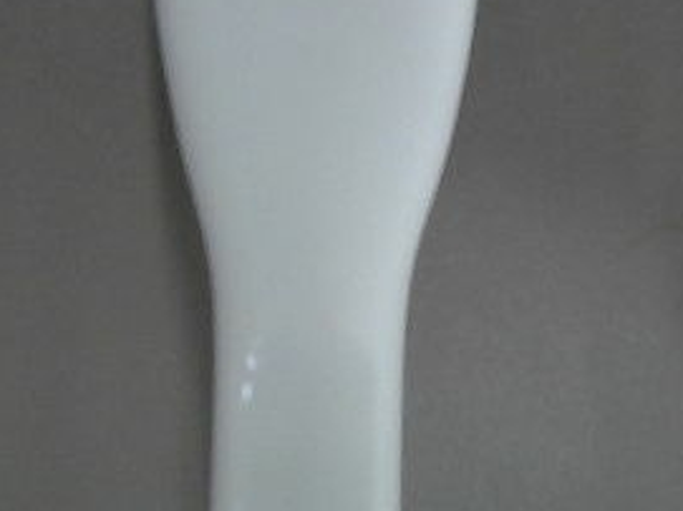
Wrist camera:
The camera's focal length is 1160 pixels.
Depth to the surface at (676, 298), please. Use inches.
It's about 7.9 in away.
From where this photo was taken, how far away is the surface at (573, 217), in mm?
The camera is 197 mm from the surface at (573, 217).
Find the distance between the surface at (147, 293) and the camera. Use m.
It's roughly 0.200 m from the lens.
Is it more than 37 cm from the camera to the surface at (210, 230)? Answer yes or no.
No.
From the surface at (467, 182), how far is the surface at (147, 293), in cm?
They're about 5.6 cm apart.
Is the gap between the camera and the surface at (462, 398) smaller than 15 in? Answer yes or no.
Yes.
